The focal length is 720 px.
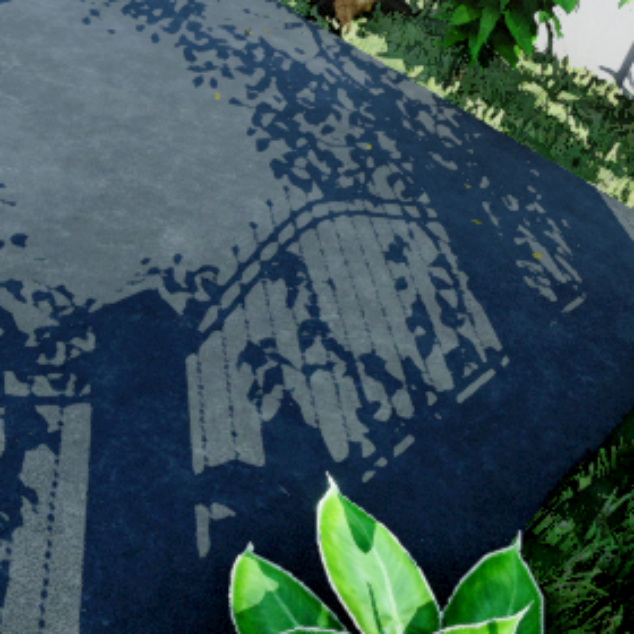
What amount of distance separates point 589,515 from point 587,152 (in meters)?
4.92

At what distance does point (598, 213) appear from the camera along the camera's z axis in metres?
6.72

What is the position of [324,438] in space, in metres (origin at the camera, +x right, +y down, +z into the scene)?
(0.05, 0.68, 4.05)

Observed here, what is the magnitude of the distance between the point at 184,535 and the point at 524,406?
230 cm

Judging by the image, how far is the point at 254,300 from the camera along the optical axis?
4.79 m

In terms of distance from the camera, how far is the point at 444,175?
21.7 ft

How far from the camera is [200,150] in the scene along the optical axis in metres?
6.02

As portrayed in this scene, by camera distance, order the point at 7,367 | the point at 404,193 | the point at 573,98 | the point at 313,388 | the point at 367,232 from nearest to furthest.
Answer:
the point at 7,367 < the point at 313,388 < the point at 367,232 < the point at 404,193 < the point at 573,98

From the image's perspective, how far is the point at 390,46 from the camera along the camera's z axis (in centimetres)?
863

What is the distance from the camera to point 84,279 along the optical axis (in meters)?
4.59

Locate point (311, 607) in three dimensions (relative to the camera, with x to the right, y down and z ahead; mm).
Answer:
(-19, 1184, 2949)

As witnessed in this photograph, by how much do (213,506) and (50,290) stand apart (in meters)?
1.78

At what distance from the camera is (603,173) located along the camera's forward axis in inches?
295

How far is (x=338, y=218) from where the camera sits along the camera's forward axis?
5713mm

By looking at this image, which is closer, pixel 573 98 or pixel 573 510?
pixel 573 510

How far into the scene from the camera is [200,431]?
3906mm

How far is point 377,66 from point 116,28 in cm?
280

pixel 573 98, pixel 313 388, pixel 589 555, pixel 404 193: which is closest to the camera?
pixel 589 555

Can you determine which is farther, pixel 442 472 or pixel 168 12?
pixel 168 12

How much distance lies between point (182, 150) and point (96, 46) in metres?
1.90

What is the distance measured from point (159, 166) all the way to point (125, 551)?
3.30 metres

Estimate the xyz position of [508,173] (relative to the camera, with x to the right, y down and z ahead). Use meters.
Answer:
(1.85, -1.39, 6.93)

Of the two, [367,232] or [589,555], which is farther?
[367,232]
